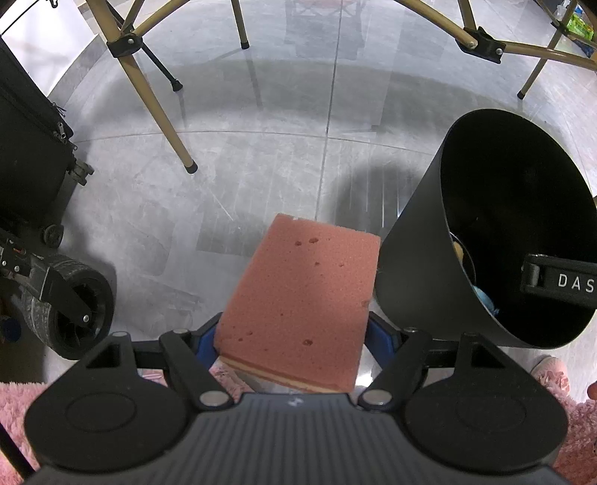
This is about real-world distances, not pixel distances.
how far point (355, 324) from point (427, 178) 13.7 cm
please estimate depth for point (337, 319) 12.7 cm
From where this photo was taken, how far away is point (427, 178)? 19.7 cm
How far does the camera sit from point (302, 378)? 10.7 cm
